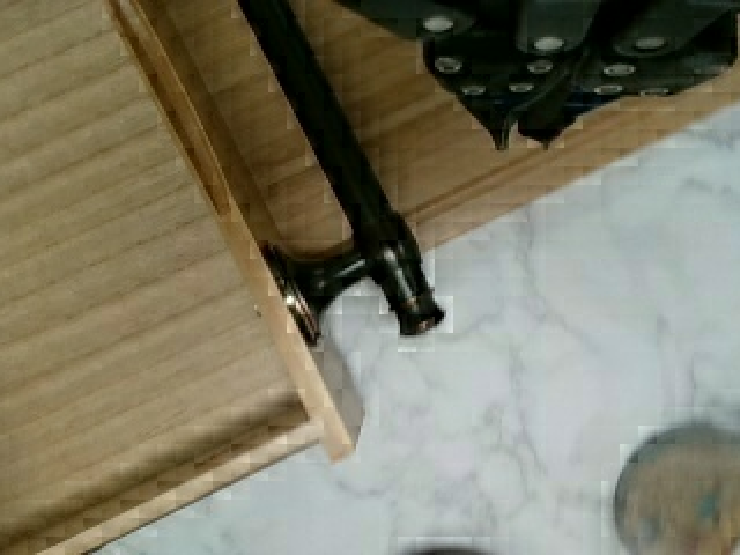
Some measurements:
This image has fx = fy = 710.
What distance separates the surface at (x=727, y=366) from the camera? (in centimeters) Approximately 39.9 cm.
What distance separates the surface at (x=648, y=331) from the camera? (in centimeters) Approximately 40.1 cm.
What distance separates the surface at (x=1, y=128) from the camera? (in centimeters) Approximately 40.4 cm.
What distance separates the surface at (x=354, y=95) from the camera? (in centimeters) Approximately 39.7 cm.
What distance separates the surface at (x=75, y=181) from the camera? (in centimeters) Approximately 40.3 cm.
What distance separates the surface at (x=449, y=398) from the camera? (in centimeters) Approximately 40.7 cm.
